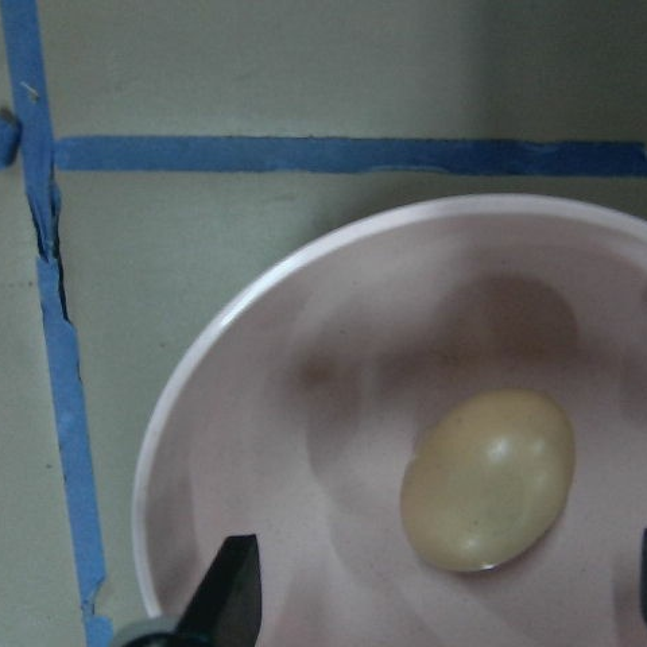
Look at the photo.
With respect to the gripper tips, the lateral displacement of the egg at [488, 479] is 12 millimeters to the right.
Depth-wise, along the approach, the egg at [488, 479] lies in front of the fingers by 7 millimeters.
